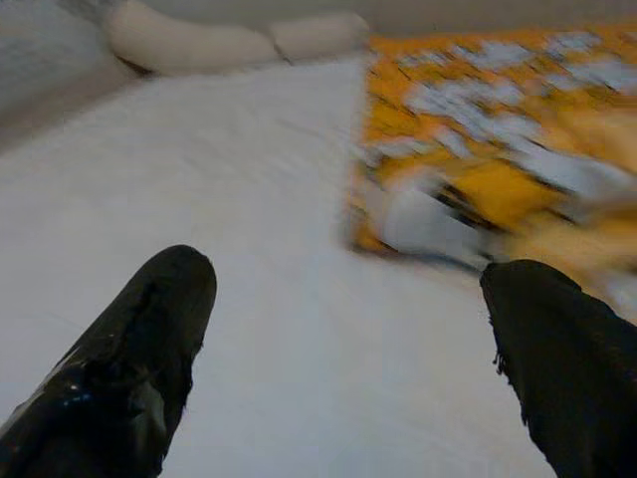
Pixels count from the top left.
- From the surface at x=388, y=283, how far is the surface at x=337, y=322? Roughly is fine.
- 60 mm
- From the surface at x=449, y=87, how far is the surface at x=77, y=269? Roughly is fine.
- 671 mm
- depth from camera for the surface at x=367, y=378
Roughly is fine.
- 281 mm
- Can you see whether the surface at x=449, y=87 or the surface at x=341, y=304 is farther from the camera?
- The surface at x=449, y=87
- Is the camera more than 200 mm away from the surface at x=77, y=269?
- Yep
- please estimate depth for the surface at x=337, y=322
Roughly is fine.
- 325 mm
